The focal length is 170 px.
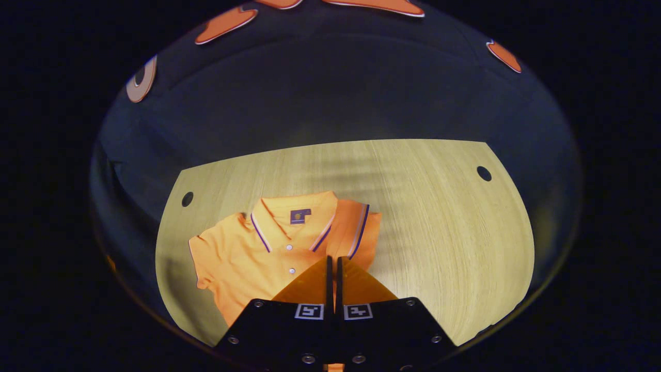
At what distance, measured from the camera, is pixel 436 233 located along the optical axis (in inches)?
9.87

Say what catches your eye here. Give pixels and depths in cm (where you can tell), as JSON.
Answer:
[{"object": "sleeve", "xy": [366, 233]}, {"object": "collar label", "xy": [300, 216], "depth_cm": 29.7}]

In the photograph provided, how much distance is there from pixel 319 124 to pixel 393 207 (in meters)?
0.246

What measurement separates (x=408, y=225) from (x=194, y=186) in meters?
0.557

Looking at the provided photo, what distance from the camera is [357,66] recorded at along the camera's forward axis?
19.4cm

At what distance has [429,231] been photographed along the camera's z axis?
10.06 inches

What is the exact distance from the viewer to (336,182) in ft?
1.113

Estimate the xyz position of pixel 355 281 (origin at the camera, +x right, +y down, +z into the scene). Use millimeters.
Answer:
(16, 72, 100)

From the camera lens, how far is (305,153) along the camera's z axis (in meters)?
0.393

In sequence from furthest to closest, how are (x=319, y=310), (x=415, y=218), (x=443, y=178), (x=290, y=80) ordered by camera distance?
(x=443, y=178) > (x=415, y=218) > (x=290, y=80) > (x=319, y=310)

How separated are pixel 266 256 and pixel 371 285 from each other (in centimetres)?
21.2

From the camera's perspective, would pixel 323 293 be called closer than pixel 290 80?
Yes

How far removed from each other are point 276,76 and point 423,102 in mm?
286

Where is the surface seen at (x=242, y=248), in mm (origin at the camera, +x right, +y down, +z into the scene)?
(-162, 120, 257)

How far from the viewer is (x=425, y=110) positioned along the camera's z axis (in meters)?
0.283

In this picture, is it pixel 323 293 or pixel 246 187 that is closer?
pixel 323 293

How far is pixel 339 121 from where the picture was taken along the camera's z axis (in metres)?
0.327

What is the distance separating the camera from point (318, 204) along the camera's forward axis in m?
0.306
